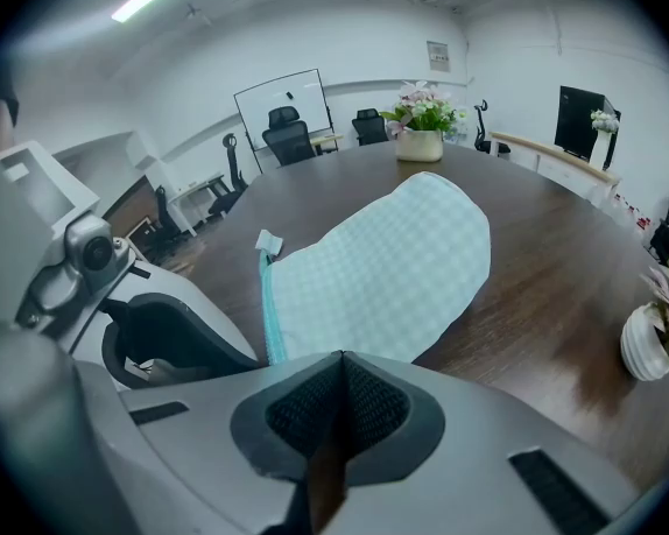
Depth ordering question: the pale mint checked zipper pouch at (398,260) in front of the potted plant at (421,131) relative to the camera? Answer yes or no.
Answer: yes
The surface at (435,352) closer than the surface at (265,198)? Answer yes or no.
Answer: yes
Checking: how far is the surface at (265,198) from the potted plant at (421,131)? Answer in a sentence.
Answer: My estimate is 43.6 cm.
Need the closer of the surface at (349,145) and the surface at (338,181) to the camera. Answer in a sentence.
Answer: That's the surface at (338,181).
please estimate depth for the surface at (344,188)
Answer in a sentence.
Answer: The depth is 34.5 cm.
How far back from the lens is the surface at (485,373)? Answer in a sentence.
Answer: It's 7.9 cm away.
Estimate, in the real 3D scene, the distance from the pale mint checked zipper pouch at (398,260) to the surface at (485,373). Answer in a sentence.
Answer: It's about 9.7 cm.
